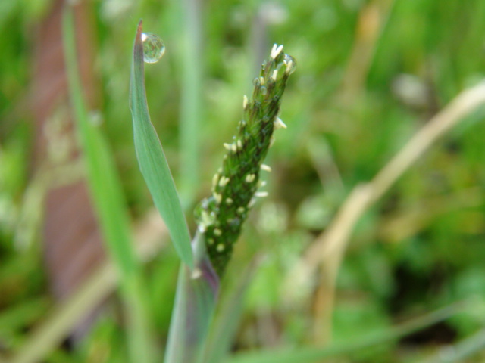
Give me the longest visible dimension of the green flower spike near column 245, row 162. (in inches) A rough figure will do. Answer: 1 inch
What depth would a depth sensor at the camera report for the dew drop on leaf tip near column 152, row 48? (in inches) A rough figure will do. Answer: 4 inches
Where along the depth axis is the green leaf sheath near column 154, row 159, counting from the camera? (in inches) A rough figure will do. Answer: 4 inches
